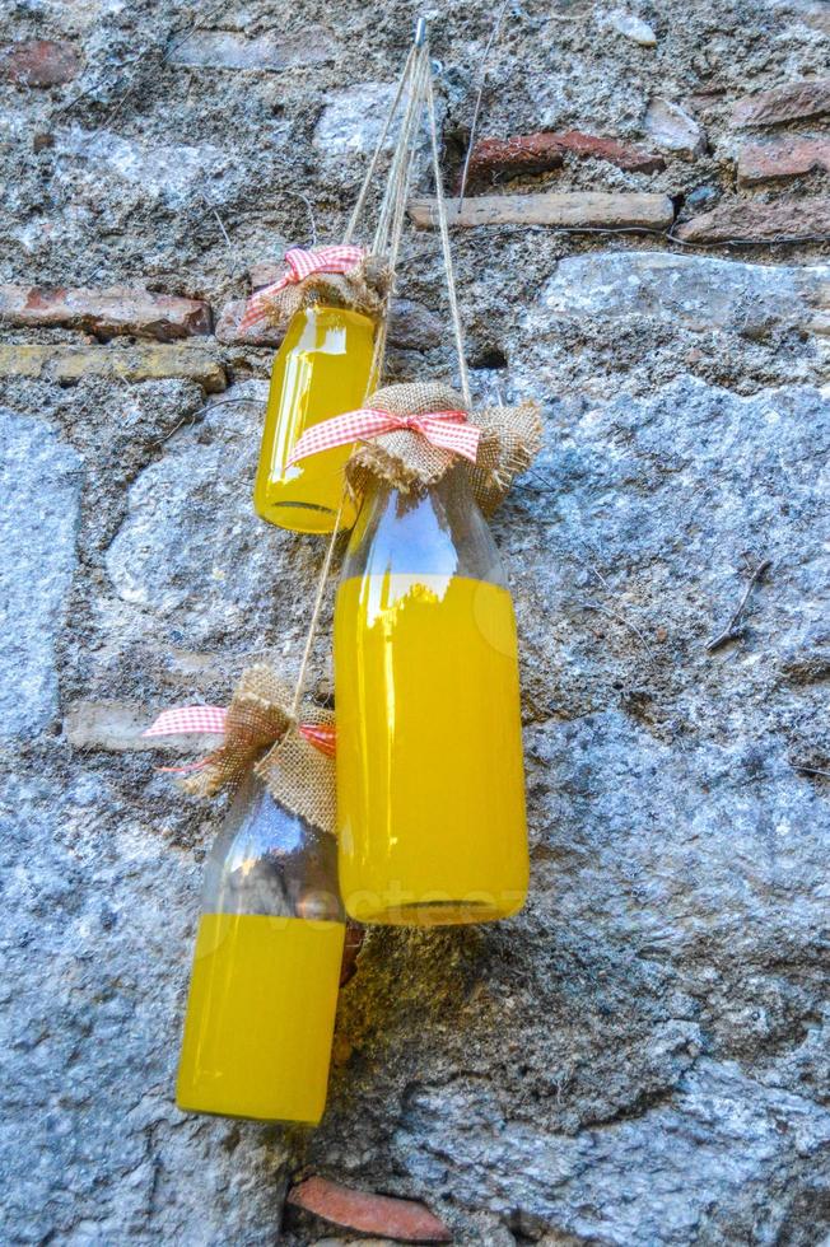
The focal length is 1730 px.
Input: Which is farther from the spot the photo was taken from, the red brick seen at 554,211 or the burlap fabric wrap seen at 436,461?
Output: That's the red brick.
Input: Tell which is farther away: the twine string seen at 388,250 or the red and white gingham ribbon seen at 390,423.
Output: The twine string is more distant.
Input: Need depth of the bottle base seen at 436,912 from the camera.
Output: The depth is 704 mm.
Input: camera to the small glass bottle seen at 427,717 distance pls
Output: Roughly 700 mm from the viewpoint.
Input: The spot at pixel 525,990 is how far from the camera?
Output: Roughly 746 mm.
Input: Has the spot at pixel 63,923 got more than 1500 mm of space between it and the camera? True or false?
Output: false
Input: What's the distance from my viewpoint to the spot at pixel 677,181?
Output: About 880 mm.
